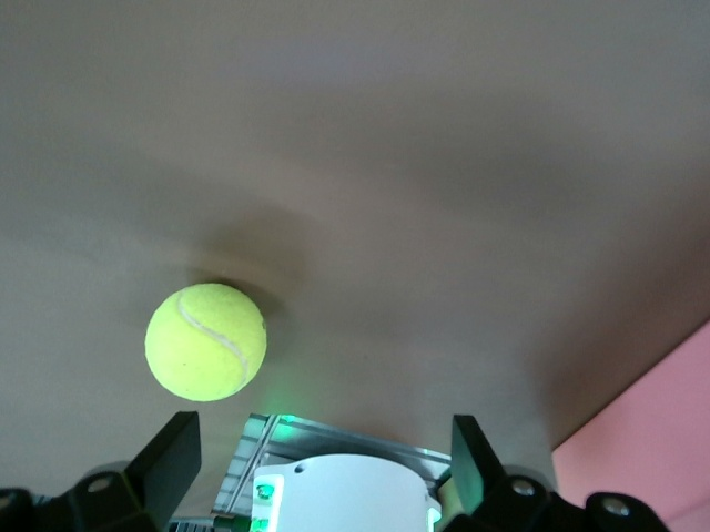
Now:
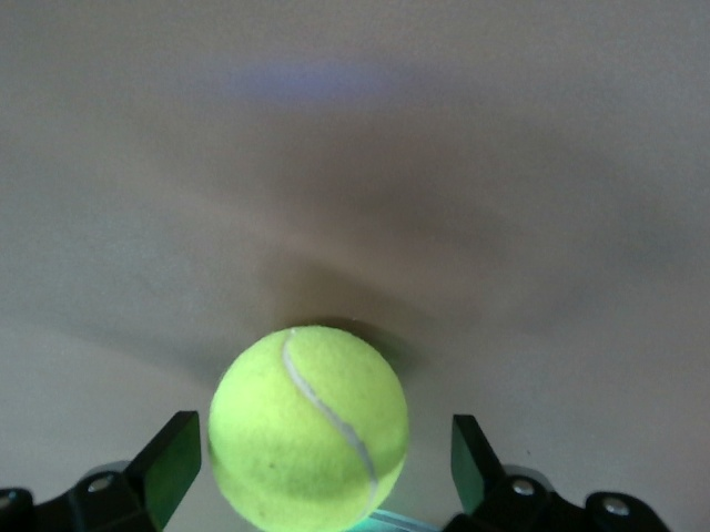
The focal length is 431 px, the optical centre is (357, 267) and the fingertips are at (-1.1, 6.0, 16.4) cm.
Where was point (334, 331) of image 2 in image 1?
[208, 286]
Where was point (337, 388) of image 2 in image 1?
[212, 318]
